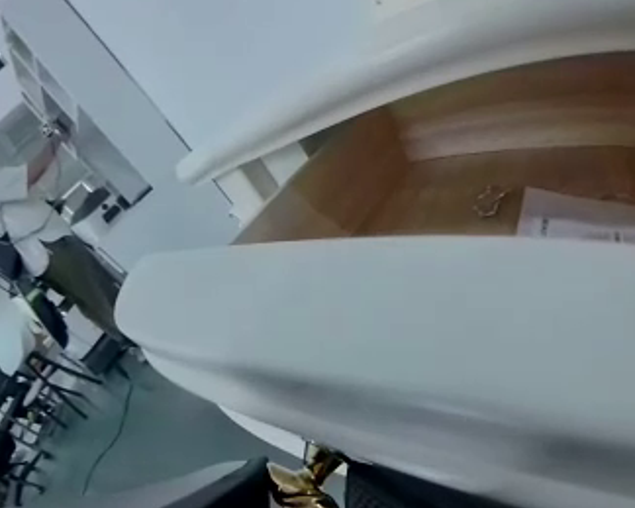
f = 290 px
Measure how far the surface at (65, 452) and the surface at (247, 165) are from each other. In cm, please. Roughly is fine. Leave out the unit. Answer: 268
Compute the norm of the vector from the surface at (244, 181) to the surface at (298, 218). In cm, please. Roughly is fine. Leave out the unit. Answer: 9
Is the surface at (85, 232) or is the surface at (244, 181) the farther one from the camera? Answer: surface at (85, 232)
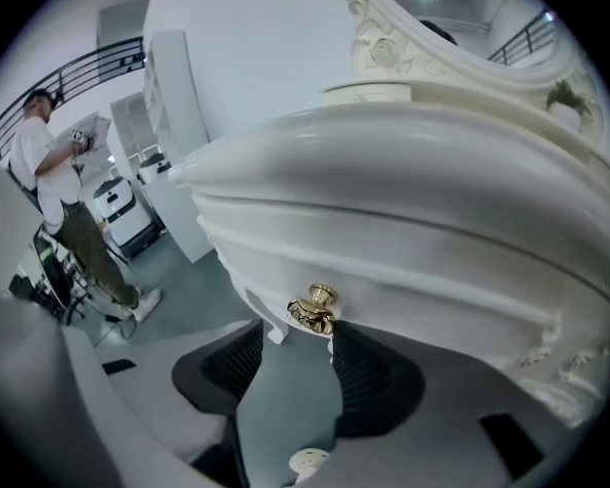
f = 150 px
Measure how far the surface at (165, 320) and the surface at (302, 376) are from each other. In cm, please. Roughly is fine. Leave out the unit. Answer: 98
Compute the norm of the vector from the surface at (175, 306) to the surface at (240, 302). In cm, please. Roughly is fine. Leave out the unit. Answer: 54
